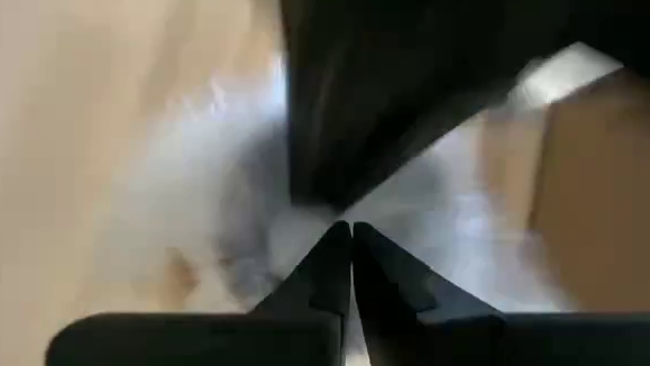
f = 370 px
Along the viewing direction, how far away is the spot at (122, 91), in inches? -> The camera is 7.3 in from the spot at (122, 91).
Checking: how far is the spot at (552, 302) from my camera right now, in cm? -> It's about 23.2 cm away.
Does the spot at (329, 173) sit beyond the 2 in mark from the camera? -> yes
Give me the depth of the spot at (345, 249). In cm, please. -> Looks like 8.4 cm.
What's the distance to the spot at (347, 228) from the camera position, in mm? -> Its depth is about 100 mm.
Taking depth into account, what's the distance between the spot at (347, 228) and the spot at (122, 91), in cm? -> 15.2 cm
